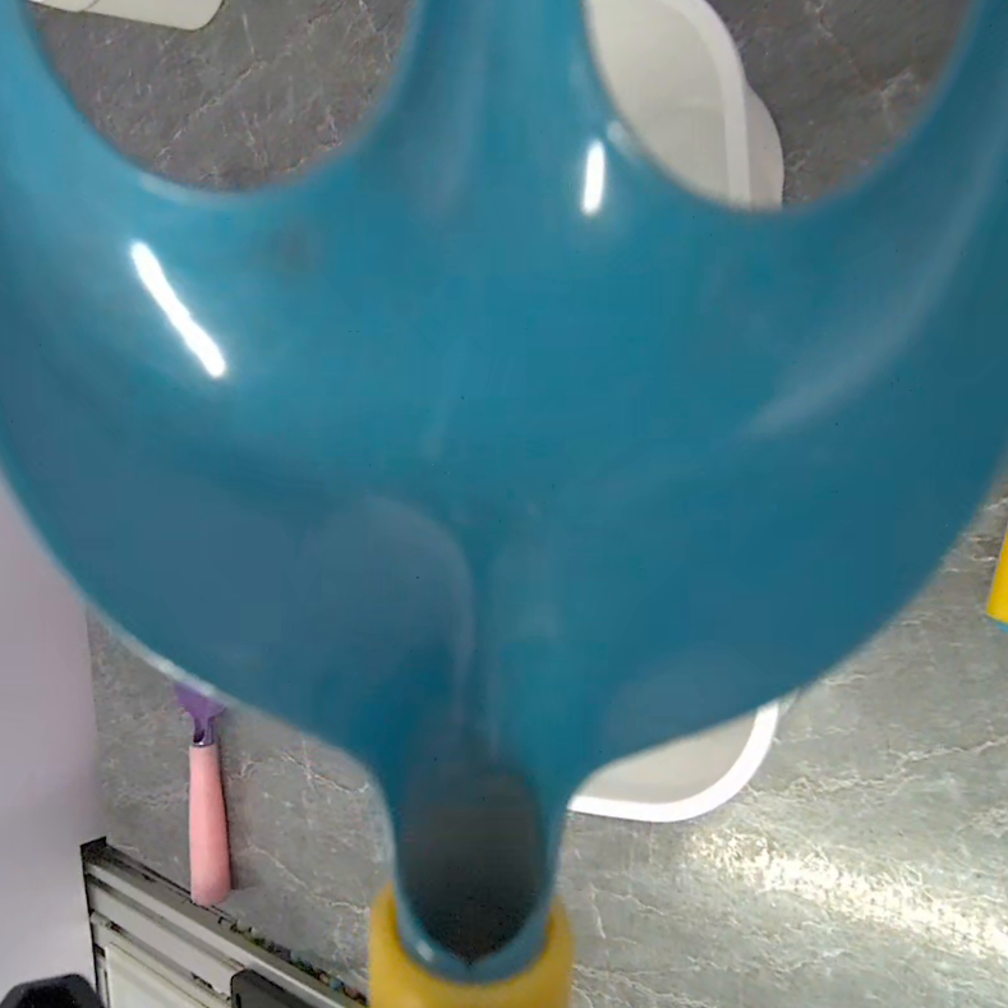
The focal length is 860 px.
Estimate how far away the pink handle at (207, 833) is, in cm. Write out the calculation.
Real span ≈ 9.9 cm
Edge pixels: (204, 744), (211, 905)
Span in pixels = √((211 - 204)² + (905 - 744)²) = 161 px
Distance = focal length · real span / span in pixels = 860 · 9.9 / 161 = 52.9 cm
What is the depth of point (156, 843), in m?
0.631
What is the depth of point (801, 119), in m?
0.283
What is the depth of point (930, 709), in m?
0.283
